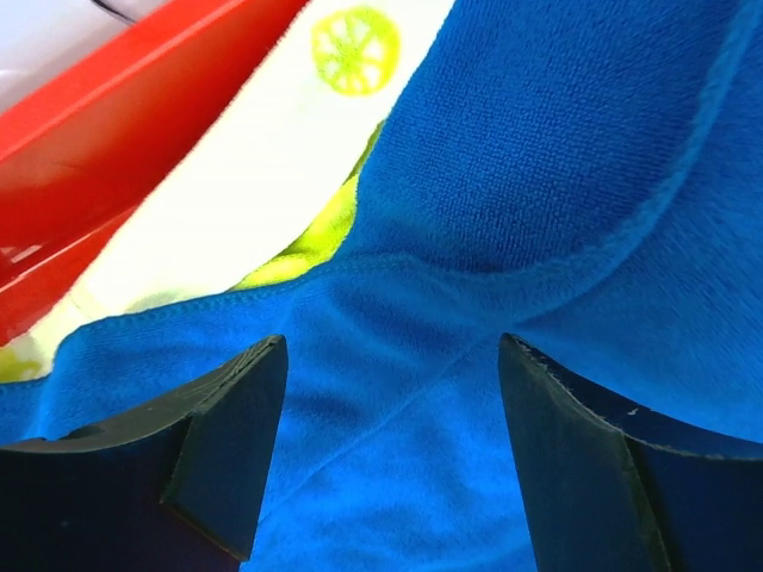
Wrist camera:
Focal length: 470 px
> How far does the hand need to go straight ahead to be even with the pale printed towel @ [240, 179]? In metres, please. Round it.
Approximately 0.06 metres
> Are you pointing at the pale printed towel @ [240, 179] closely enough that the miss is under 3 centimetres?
Nope
